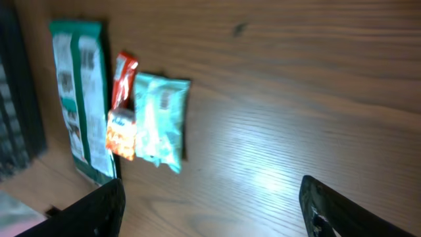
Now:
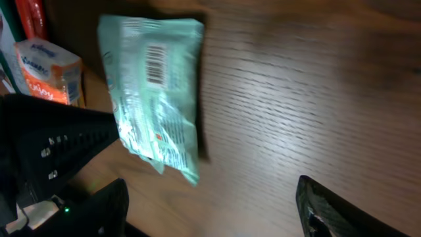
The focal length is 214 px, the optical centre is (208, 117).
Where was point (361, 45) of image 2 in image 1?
[305, 120]
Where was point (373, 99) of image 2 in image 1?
[315, 143]
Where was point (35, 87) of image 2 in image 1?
[113, 138]
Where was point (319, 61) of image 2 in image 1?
[289, 126]
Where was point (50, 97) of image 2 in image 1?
[122, 145]
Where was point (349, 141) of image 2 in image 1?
[308, 165]
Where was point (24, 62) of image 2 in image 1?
[113, 122]
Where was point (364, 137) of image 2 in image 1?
[314, 162]
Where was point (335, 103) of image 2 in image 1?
[299, 145]
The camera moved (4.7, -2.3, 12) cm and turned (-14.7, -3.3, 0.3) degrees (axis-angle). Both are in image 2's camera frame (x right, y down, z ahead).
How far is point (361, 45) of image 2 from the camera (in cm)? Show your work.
Match in image 1: (305, 120)
Lens distortion: small
Corrected for the turn = (305, 120) rotated by (14.7, 3.3, -0.3) degrees = (323, 63)
Shift in x = 323 - 361 = -38 px
Pixels from centre = 323 - 208 = 115 px
Depth = (focal length × move right - pixels from centre × move ahead) / shift = (214 × 4.7 - 115 × 12) / (-38) = (1005.8 - 1380) / (-38) = -374.2 / (-38) = 9.8 cm
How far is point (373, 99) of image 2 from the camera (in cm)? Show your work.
Match in image 1: (315, 143)
Lens distortion: small
Corrected for the turn = (315, 143) rotated by (14.7, 3.3, -0.3) degrees = (331, 87)
Shift in x = 331 - 373 = -42 px
Pixels from centre = 331 - 208 = 123 px
Depth = (focal length × move right - pixels from centre × move ahead) / shift = (214 × 4.7 - 123 × 12) / (-42) = (1005.8 - 1476) / (-42) = -470.2 / (-42) = 11.2 cm
